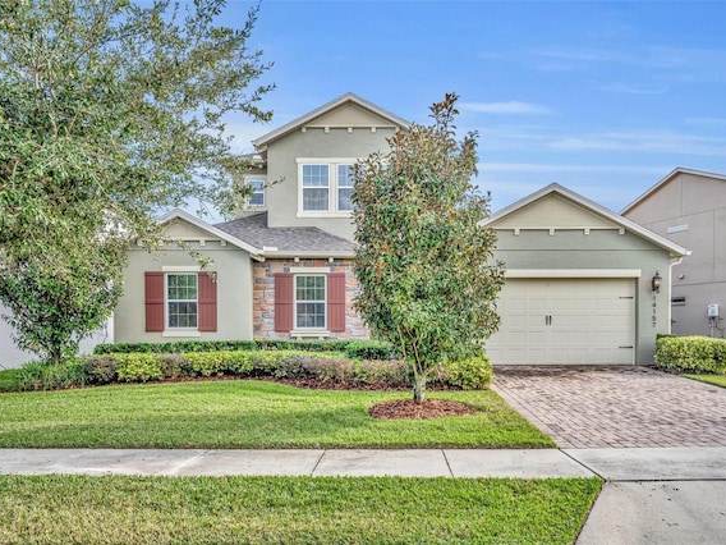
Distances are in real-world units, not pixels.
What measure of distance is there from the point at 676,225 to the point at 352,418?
18.1 metres

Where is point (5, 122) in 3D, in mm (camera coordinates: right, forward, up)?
(-3243, 4613, 1365)

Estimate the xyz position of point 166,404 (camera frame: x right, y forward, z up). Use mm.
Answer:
(-3349, 8606, -2260)

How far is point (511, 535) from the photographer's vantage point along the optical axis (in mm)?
3765

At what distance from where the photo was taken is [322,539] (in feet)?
12.2

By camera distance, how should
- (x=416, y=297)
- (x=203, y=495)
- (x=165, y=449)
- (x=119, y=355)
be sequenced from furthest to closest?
(x=119, y=355)
(x=416, y=297)
(x=165, y=449)
(x=203, y=495)

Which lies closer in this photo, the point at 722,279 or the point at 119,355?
the point at 119,355

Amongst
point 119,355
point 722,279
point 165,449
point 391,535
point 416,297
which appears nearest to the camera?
point 391,535

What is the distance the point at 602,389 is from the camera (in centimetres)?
989

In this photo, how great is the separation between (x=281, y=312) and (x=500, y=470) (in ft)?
32.0

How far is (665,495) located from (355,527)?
290 cm

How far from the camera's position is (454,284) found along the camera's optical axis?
737 cm

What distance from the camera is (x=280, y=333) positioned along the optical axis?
1421 centimetres

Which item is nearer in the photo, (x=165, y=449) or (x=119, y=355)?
(x=165, y=449)

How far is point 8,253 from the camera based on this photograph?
5.39 metres

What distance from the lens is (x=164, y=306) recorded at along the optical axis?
13818 millimetres

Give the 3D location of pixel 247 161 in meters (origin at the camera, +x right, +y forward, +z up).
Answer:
(-2.10, 9.12, 2.01)

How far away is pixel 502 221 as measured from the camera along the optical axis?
1326cm

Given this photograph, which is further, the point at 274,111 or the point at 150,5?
the point at 274,111

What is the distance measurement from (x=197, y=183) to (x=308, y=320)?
704cm

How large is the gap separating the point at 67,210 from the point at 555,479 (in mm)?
5558

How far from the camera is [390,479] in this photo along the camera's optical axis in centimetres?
491

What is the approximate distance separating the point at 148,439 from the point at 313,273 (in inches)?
325
